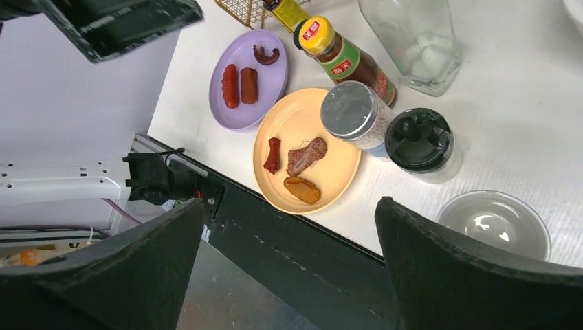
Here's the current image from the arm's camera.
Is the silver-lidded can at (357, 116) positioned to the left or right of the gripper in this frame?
Pretty sure it's right.

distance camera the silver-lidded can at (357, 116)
28.3 cm from the camera.

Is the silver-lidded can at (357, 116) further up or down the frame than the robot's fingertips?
In the frame, the silver-lidded can at (357, 116) appears further up.

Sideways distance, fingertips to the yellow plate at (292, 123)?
That's 0.2 cm to the right.

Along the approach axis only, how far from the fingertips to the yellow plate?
Around 29.8 cm forward.

